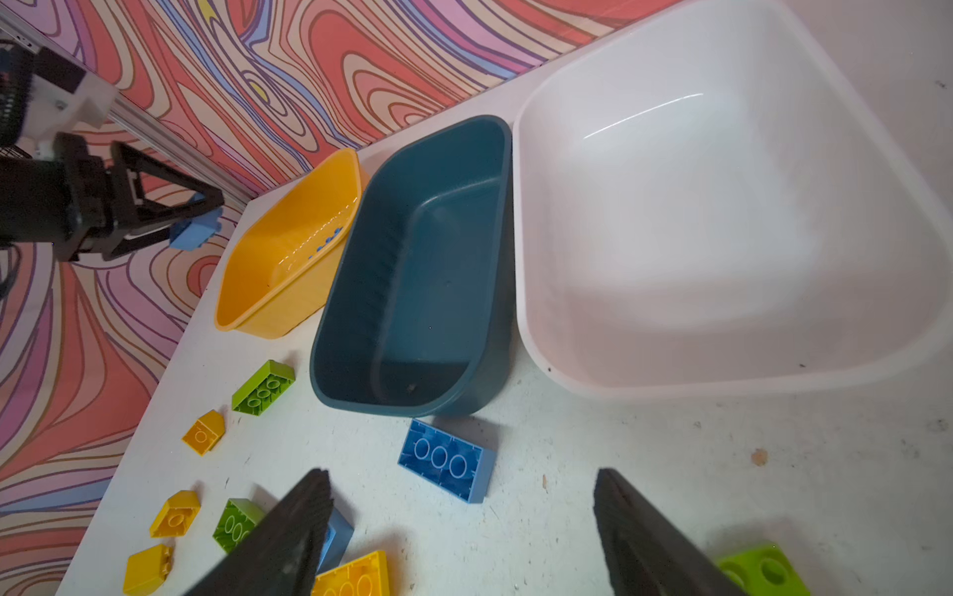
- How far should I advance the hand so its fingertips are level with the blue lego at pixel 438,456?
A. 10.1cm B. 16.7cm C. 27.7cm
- A
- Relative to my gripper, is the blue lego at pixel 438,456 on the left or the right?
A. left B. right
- A
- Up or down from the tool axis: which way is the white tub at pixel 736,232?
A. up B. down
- A
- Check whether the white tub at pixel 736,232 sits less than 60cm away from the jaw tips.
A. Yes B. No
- A
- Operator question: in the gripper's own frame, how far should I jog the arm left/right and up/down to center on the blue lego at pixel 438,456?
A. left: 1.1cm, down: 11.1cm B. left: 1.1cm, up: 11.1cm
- A
